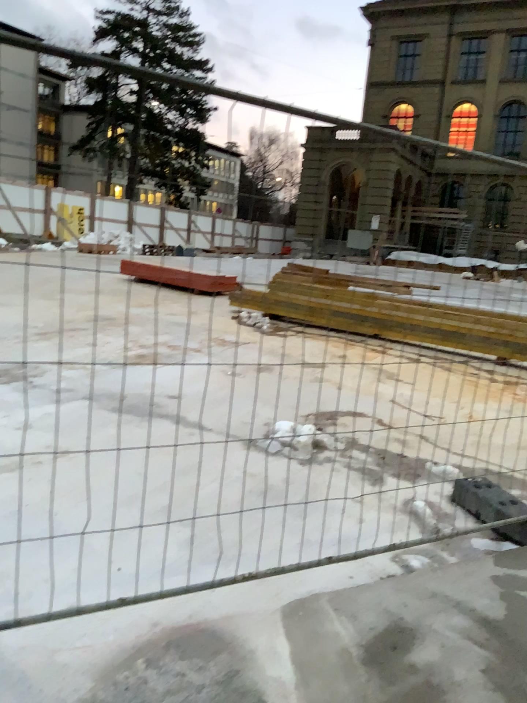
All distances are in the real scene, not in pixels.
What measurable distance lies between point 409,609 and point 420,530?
2.61 feet

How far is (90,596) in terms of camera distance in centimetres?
239

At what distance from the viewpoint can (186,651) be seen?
84.4 inches

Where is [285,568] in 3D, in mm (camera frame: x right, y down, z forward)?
(105, 1026, 2664)

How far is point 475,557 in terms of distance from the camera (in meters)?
2.96

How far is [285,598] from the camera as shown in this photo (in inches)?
97.9

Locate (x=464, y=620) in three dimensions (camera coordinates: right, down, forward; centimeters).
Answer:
(84, 115, 242)

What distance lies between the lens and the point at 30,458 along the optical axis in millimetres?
3566

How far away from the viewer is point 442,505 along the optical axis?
3555 millimetres

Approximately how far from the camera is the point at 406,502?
11.6 feet

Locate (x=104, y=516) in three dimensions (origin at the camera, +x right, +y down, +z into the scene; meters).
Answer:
(-0.79, 0.86, 2.89)

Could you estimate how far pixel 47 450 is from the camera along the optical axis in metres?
3.69

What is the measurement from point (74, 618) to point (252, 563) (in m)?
0.77

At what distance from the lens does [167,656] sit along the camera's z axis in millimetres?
2105
